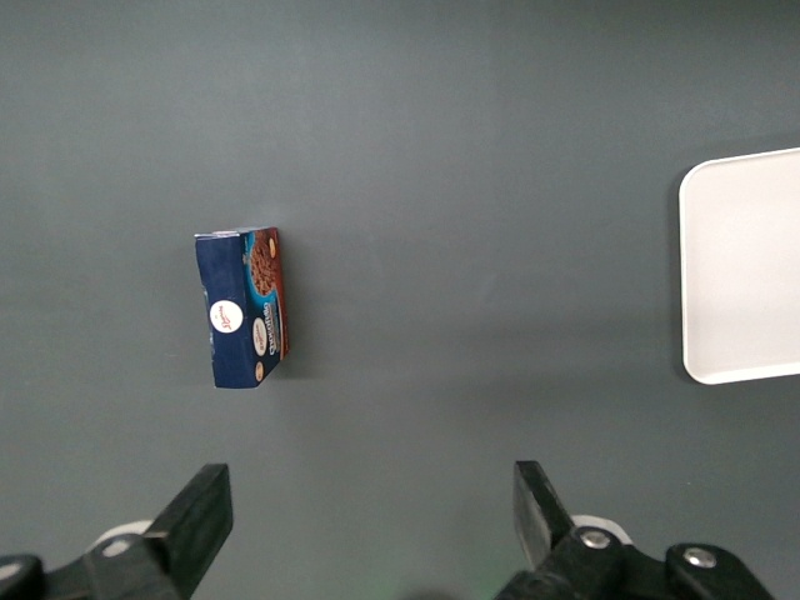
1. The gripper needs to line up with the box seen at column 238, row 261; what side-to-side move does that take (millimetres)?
Around 142 millimetres left.
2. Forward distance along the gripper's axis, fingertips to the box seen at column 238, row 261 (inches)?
Around 12.1 inches forward.
